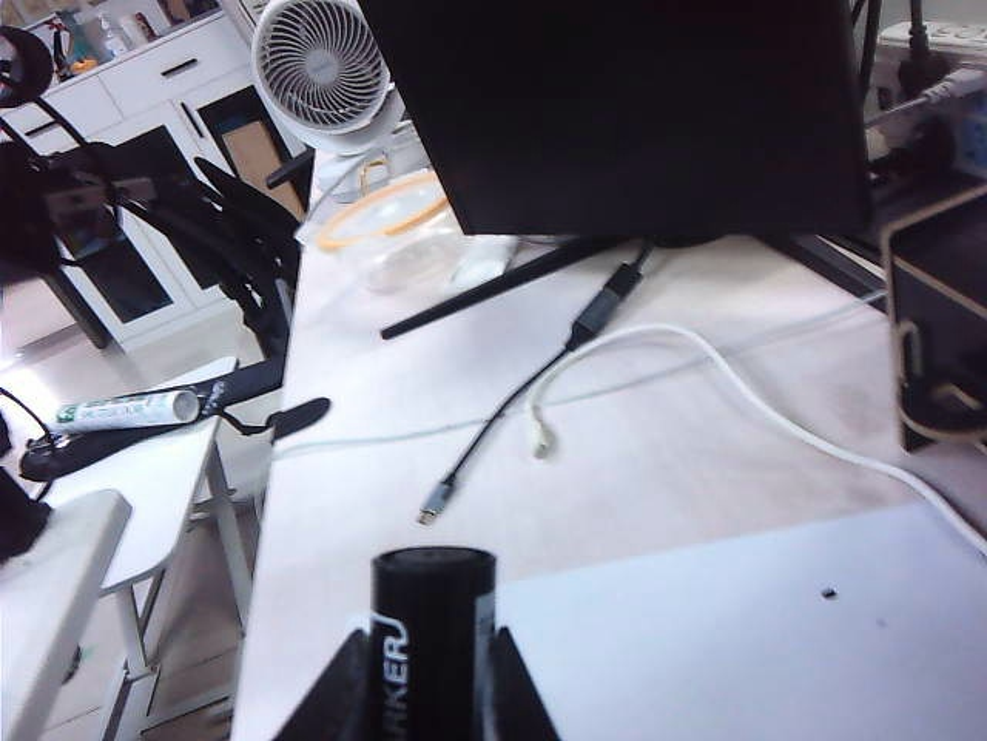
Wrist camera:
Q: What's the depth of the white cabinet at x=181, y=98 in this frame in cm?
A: 295.8
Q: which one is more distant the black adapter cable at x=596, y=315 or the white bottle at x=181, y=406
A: white bottle
